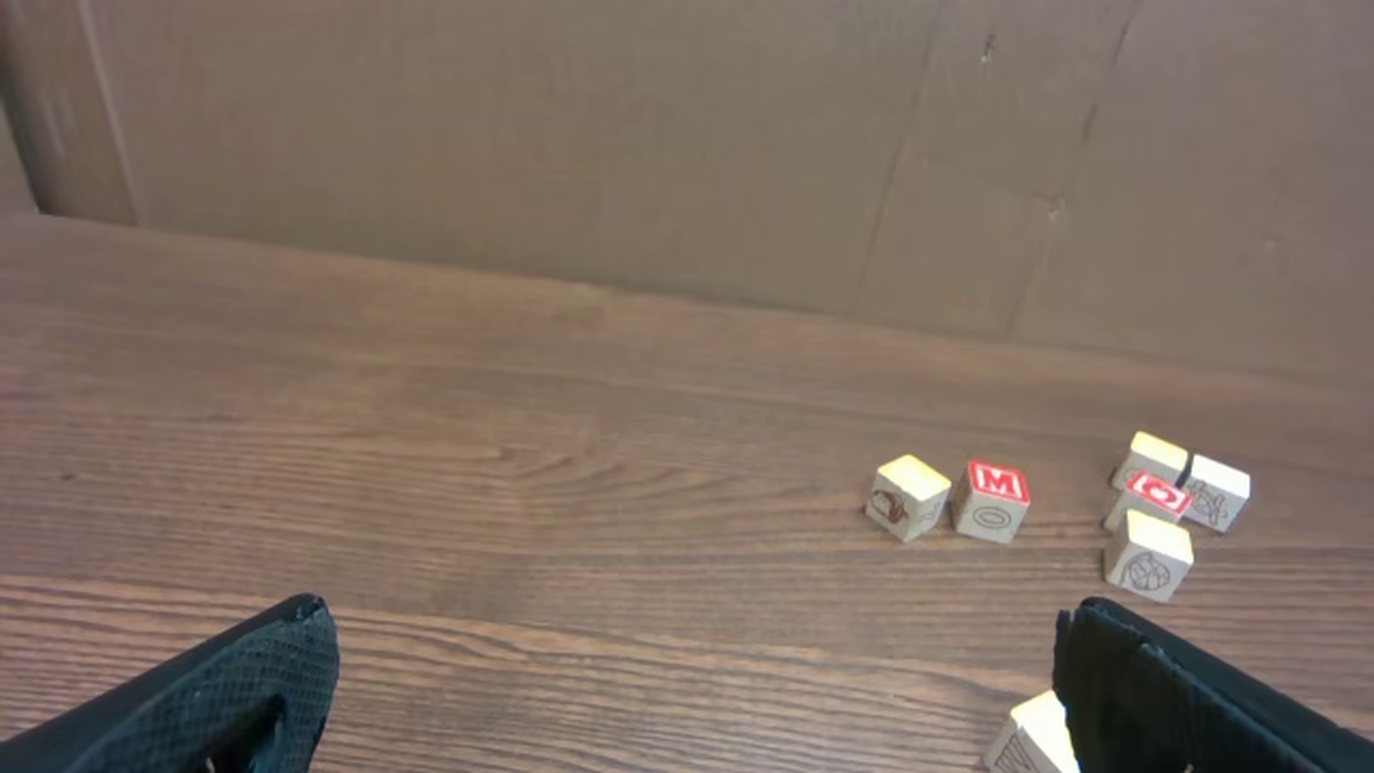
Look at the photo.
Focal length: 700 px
Q: gripper aperture needed for the pale wooden block located at x=909, y=494? No need to be exact.
A: Just about 4 cm.
Q: What is the depth value of the pale wooden block located at x=909, y=494? No need to be exact.
A: Depth: 36 cm.
